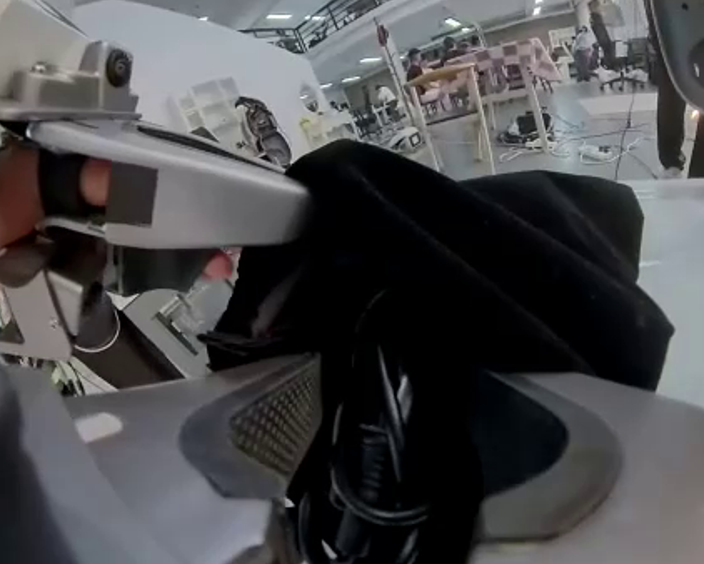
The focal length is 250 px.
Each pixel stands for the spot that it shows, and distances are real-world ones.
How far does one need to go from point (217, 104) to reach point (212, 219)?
3.99 m

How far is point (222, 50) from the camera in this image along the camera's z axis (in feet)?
8.56

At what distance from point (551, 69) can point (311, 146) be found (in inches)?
154.35

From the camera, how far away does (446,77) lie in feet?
3.23

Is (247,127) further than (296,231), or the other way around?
(247,127)

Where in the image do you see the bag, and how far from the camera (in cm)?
(511, 252), 9.8 cm

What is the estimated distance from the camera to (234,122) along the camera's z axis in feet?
9.74

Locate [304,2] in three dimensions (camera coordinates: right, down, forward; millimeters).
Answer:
(-1463, -6471, 3792)

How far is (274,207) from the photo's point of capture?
0.09 meters

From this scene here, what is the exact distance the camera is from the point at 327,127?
3989mm

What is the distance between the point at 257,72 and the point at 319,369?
4.67m

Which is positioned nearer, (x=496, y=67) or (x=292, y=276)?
(x=292, y=276)

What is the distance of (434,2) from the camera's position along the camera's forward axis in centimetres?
295.7

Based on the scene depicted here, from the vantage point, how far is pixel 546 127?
4.375 ft

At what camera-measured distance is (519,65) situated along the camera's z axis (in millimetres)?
909

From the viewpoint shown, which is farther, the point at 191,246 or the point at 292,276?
the point at 292,276

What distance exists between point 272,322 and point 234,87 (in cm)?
424.3

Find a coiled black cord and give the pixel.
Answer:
(369, 488)

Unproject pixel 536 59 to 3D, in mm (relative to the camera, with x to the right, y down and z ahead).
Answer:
(1007, -1211, 820)
